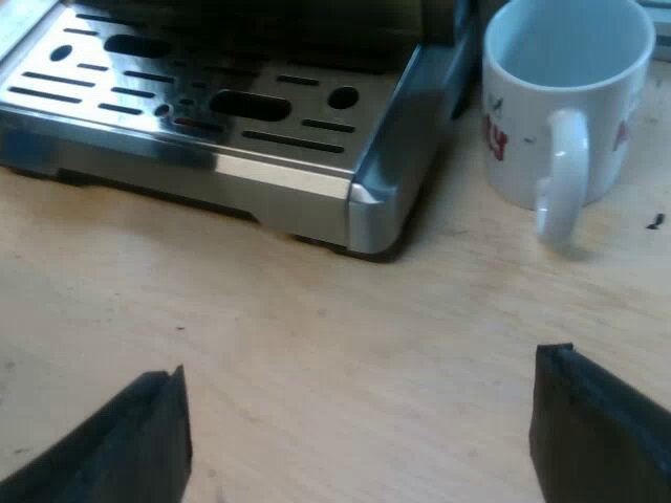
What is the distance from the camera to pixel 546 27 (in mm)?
355

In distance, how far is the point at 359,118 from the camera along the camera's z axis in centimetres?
36.7

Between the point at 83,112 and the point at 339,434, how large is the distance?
0.267 metres

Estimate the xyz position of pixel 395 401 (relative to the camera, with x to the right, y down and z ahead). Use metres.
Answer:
(0.026, 0.072, 0.332)

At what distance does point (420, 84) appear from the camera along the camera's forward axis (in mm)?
377

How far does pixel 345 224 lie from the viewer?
35.9cm

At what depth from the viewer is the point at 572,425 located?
0.314 ft

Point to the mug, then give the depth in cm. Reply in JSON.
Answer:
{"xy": [561, 93], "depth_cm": 30.2}

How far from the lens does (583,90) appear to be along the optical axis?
300mm

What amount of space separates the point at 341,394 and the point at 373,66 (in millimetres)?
197

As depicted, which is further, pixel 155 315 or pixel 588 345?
pixel 155 315

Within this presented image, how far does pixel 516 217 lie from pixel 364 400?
0.466 ft

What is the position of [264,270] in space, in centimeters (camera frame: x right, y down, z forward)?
(-4.9, 0.5, 39.3)

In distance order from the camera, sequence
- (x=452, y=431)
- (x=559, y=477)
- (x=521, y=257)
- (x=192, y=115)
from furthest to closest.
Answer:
(x=192, y=115), (x=521, y=257), (x=452, y=431), (x=559, y=477)

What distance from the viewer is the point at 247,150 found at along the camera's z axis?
14.61 inches

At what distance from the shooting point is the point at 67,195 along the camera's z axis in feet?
1.519

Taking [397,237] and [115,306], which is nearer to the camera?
[397,237]

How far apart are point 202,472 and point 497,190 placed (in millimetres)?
231
